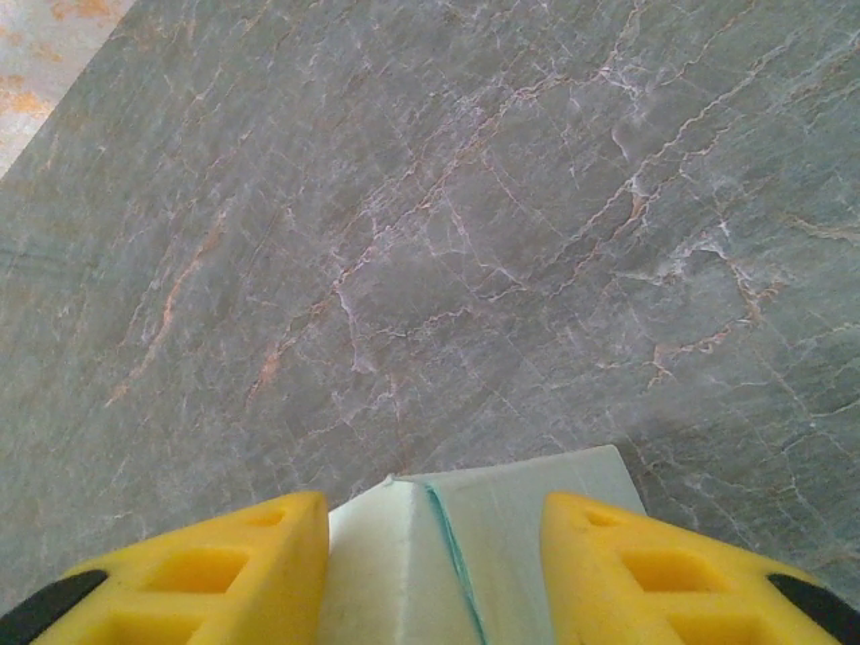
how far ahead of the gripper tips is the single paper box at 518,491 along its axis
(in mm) The axial distance from the jaws to the single paper box at 518,491 is 24 millimeters.
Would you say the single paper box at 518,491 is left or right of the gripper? Horizontally, the single paper box at 518,491 is offset from the gripper to the right.
